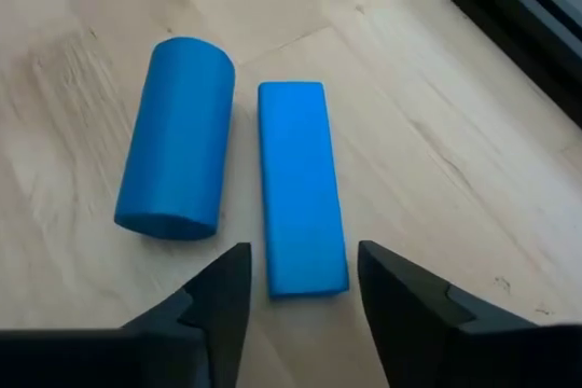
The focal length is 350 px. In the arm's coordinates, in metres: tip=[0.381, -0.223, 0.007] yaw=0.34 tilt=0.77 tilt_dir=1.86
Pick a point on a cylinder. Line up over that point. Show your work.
Cylinder: at (176, 136)
Where the gripper would land: (306, 254)
Error right in the picture ≈ -0.039 m
Error up in the picture ≈ 0.030 m
Picture right, in the arm's axes = (cos(yaw), sin(yaw)) = (cos(0.34), sin(0.34)) = (0.943, 0.333)
Picture up, in the arm's axes = (-sin(yaw), cos(yaw)) = (-0.333, 0.943)
Move = error right × picture right + error up × picture up = -0.039 × (0.943, 0.333) + 0.030 × (-0.333, 0.943) = (-0.047, 0.015) m
New position = tip + move = (0.381, -0.223) + (-0.047, 0.015) = (0.334, -0.208) m
Distance to move = √((-0.047)² + 0.015²) = 0.049 m
Lined up before moving (within 0.02 m)? 0.049 ≥ 0.02, so no
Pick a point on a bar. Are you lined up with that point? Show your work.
Bar: at (301, 185)
Where the gripper would land: (306, 254)
Error right in the picture ≈ -0.002 m
Error up in the picture ≈ 0.022 m
Picture right, in the arm's axes = (cos(yaw), sin(yaw)) = (cos(0.34), sin(0.34)) = (0.943, 0.333)
Picture up, in the arm's axes = (-sin(yaw), cos(yaw)) = (-0.333, 0.943)
Move = error right × picture right + error up × picture up = -0.002 × (0.943, 0.333) + 0.022 × (-0.333, 0.943) = (-0.009, 0.020) m
New position = tip + move = (0.381, -0.223) + (-0.009, 0.020) = (0.372, -0.203) m
Distance to move = √((-0.009)² + 0.020²) = 0.022 m
Lined up (within 0.02 m)? 0.022 ≥ 0.02, so no
